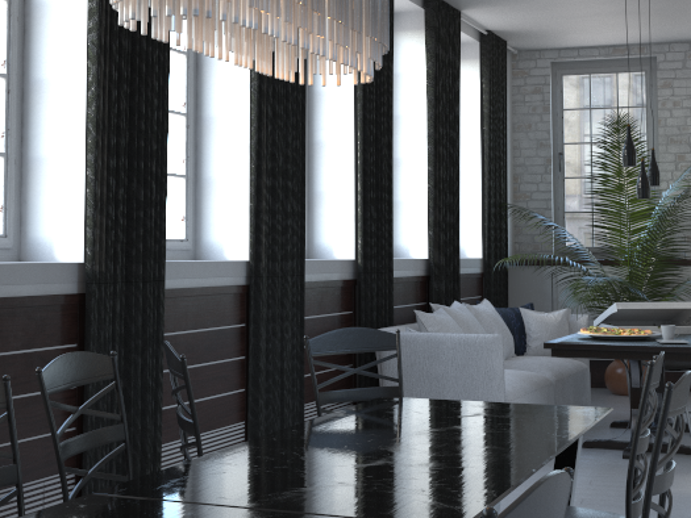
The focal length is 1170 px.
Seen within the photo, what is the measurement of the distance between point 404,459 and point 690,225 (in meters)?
8.73

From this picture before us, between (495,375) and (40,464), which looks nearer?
(40,464)

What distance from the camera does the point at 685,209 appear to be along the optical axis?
11302 millimetres

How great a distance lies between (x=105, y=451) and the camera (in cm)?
507

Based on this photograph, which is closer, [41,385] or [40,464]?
[41,385]

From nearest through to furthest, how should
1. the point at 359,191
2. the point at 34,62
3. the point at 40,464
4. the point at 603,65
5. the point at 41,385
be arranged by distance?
the point at 41,385, the point at 40,464, the point at 34,62, the point at 359,191, the point at 603,65

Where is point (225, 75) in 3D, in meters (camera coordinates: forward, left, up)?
(6.46, 0.67, 1.03)

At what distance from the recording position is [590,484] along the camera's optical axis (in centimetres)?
649

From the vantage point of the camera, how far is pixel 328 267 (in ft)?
24.3

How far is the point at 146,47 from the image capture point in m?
5.27

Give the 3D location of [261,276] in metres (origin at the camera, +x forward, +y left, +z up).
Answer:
(6.38, 0.46, -0.09)

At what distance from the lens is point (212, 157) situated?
21.3 ft

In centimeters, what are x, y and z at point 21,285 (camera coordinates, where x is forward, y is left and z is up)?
(460, 128, -11)

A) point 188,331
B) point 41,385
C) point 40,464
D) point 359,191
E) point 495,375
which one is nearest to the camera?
point 41,385

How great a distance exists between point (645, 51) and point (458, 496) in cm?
944

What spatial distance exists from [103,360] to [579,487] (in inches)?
139

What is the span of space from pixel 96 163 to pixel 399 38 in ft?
16.0

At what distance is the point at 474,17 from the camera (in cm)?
1007

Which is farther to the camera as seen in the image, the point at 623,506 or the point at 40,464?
the point at 623,506

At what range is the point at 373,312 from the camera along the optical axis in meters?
7.88

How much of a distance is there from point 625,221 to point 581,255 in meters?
1.19

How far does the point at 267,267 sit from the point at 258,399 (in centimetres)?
72

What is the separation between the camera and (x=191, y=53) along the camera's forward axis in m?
6.45
